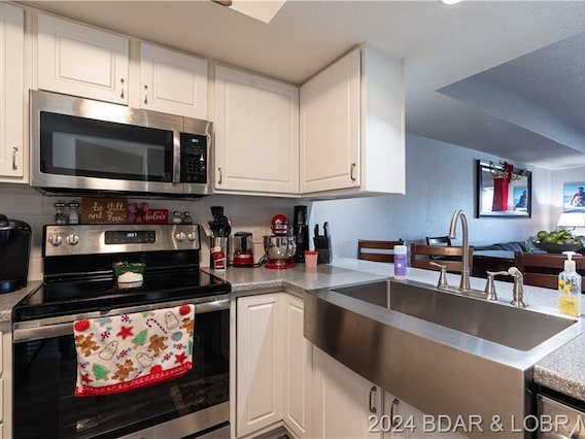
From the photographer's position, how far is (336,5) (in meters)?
1.28

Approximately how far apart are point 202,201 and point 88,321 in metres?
1.01

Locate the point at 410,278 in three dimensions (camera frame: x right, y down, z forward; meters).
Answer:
(0.65, 0.32, 1.59)

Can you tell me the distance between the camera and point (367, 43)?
4.99 feet

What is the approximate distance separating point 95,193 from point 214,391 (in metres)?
1.18

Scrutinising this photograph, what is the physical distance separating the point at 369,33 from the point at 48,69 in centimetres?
150

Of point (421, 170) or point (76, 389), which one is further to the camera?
point (421, 170)

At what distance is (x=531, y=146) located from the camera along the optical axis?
393 cm

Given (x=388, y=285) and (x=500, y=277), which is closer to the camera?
(x=388, y=285)

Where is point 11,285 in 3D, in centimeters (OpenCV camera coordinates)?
(-120, 28, 130)

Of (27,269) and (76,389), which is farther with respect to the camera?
(27,269)

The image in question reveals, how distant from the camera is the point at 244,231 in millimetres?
2137

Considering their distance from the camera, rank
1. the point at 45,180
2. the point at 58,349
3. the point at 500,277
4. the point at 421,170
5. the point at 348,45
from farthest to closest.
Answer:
1. the point at 421,170
2. the point at 500,277
3. the point at 348,45
4. the point at 45,180
5. the point at 58,349

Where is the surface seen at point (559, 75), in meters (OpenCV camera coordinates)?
(2.48, -1.33, 2.63)

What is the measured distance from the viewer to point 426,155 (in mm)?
3764

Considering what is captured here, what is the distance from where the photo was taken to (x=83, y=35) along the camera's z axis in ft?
4.74

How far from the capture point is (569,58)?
7.69 feet

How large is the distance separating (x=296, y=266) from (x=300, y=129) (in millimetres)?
947

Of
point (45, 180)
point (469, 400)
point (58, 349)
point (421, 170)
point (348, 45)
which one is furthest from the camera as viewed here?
point (421, 170)

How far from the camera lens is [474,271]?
8.70 feet

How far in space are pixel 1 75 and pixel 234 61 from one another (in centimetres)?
107

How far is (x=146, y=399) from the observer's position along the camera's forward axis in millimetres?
1270

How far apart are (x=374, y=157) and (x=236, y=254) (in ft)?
3.55
